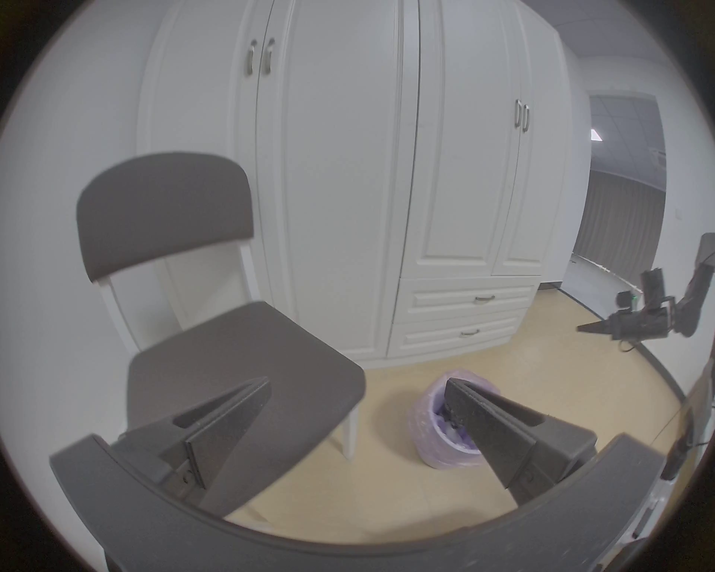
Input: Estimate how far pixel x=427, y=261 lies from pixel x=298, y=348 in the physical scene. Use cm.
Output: 46.1 cm
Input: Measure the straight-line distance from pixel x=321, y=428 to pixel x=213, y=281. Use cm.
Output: 52.1 cm
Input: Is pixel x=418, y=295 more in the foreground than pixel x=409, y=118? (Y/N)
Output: N
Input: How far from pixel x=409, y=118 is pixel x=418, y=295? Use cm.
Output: 53.6 cm
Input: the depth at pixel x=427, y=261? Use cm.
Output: 59.3 cm
